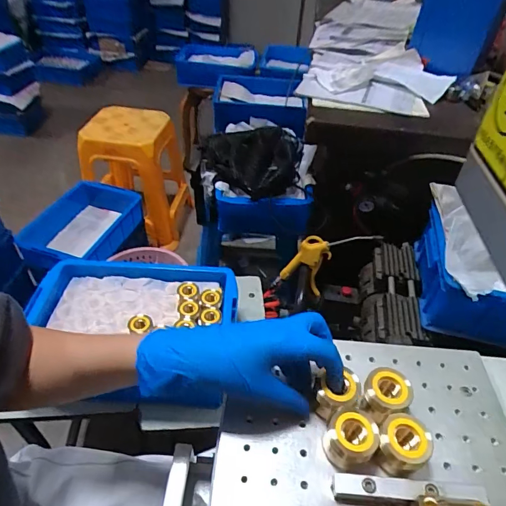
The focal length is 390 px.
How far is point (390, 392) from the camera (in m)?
0.338
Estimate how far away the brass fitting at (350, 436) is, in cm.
32.7
